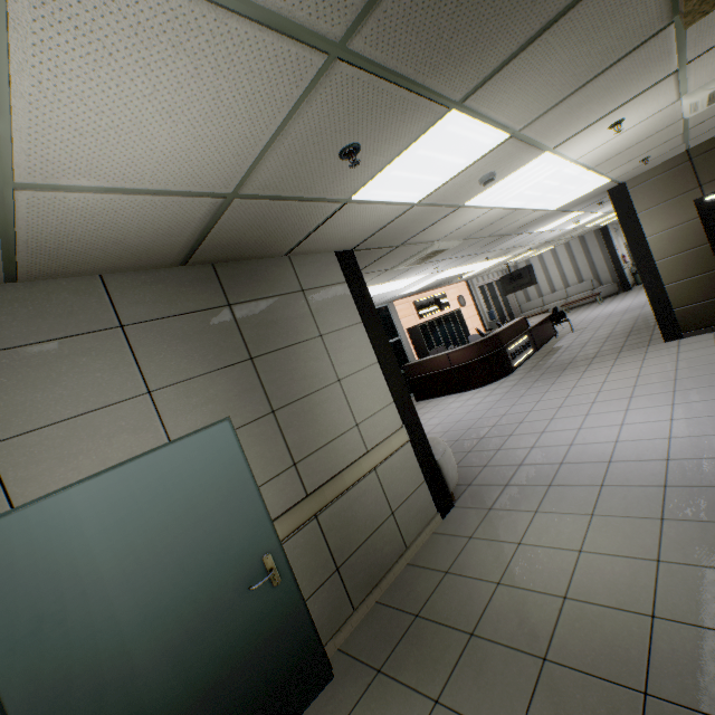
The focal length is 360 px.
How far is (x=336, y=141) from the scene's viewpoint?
1984 millimetres

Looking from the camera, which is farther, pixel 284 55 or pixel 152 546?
pixel 152 546

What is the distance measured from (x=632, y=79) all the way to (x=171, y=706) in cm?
516

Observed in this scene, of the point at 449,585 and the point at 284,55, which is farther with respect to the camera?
the point at 449,585

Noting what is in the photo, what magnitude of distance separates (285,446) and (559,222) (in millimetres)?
9559

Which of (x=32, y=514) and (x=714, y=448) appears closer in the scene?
(x=32, y=514)

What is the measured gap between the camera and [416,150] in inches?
96.1

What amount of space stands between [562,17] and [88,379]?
128 inches

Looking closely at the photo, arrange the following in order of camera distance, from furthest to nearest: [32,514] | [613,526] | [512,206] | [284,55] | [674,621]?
[512,206]
[613,526]
[674,621]
[32,514]
[284,55]

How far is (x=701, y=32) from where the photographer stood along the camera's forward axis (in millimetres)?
2391

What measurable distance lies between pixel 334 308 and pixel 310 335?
1.60ft

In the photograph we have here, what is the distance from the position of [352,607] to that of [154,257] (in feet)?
10.6

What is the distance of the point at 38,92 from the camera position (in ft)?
3.66

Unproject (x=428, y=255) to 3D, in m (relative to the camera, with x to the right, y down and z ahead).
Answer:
(1.23, -1.77, 6.18)

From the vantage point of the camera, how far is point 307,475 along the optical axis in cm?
311

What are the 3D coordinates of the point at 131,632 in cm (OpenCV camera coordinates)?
(-125, 153, 198)

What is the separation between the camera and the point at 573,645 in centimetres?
219

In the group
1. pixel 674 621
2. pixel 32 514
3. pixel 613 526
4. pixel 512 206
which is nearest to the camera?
pixel 32 514

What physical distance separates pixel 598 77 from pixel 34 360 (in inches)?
159

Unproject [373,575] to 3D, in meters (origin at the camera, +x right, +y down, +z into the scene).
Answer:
(0.15, 2.02, 3.31)

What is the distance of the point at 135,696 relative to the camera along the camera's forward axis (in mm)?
1934

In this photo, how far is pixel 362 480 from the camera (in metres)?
3.50

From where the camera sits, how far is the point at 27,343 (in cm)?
210
